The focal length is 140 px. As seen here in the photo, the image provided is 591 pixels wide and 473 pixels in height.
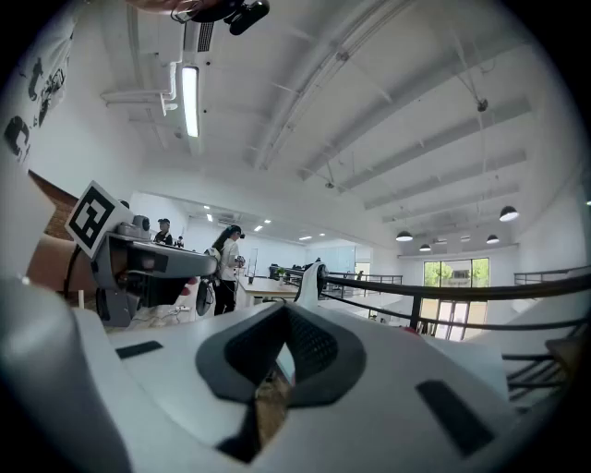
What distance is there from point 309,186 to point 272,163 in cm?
131.7

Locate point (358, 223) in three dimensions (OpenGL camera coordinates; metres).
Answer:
(2.491, 0.455, -4.741)

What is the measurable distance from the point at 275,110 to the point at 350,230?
13.175 feet

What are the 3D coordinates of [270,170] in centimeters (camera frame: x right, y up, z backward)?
(-57.5, 187.5, -376.4)

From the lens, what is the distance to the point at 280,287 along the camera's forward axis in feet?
6.507

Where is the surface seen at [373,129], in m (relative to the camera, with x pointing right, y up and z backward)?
(1.620, 2.058, -2.079)

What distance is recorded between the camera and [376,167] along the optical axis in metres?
3.176

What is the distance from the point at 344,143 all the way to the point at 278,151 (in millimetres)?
1435

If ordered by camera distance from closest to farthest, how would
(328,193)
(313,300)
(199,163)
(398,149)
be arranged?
1. (313,300)
2. (398,149)
3. (199,163)
4. (328,193)

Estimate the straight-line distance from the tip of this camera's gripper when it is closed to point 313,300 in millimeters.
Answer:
1308

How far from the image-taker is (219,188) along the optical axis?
3.174 m

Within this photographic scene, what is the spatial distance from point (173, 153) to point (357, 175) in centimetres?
523.6

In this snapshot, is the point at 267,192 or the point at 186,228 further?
the point at 186,228

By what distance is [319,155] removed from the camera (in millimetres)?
3143

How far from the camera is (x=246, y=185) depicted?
3.441m

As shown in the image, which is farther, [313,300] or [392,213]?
[392,213]

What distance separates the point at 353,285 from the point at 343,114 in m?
2.858

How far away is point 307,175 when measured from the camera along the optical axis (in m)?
3.736

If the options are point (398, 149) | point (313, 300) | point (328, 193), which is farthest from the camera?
point (328, 193)

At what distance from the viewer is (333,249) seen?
239.71 inches

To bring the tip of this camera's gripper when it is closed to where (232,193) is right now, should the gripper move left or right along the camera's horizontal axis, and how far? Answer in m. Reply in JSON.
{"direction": "left", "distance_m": 1.449}

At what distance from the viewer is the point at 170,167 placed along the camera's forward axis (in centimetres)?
273.8

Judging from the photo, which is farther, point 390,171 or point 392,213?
point 392,213

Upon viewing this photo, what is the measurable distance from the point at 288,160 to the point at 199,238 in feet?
16.956

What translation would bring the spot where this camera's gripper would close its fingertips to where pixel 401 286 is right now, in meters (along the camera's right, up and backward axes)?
(0.852, -0.337, -0.753)

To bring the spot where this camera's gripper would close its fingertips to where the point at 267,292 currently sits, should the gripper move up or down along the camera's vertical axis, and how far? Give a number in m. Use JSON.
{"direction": "down", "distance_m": 0.650}

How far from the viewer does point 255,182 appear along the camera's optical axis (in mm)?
3544
